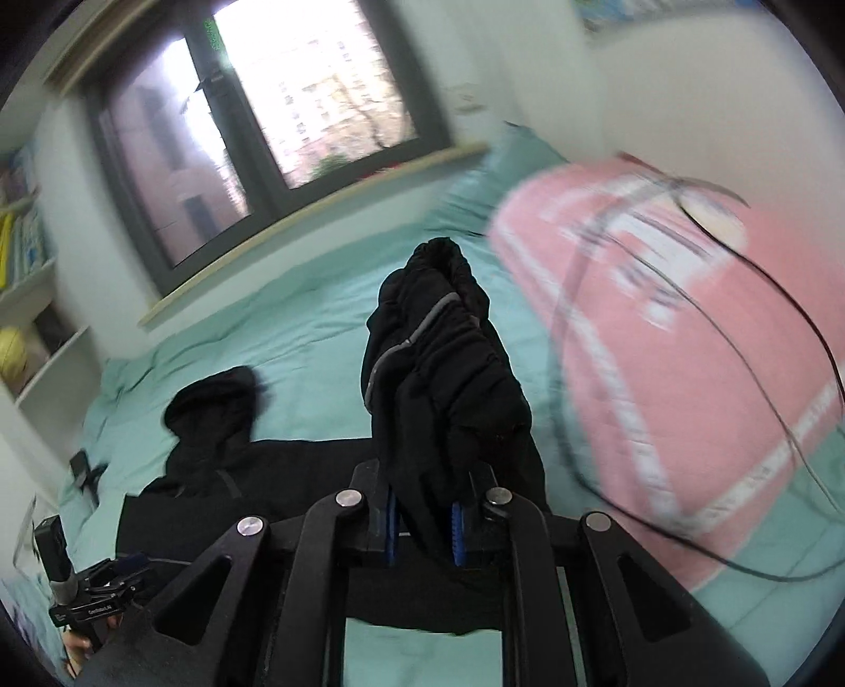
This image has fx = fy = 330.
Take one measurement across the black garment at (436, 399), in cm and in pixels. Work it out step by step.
Physical size ≈ 4.7 cm
Edges: (372, 424), (511, 371)
Apparent size = sqrt((511 - 372)^2 + (424 - 371)^2) = 149 px
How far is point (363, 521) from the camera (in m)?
0.07
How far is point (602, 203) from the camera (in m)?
0.38
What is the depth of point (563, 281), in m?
0.39
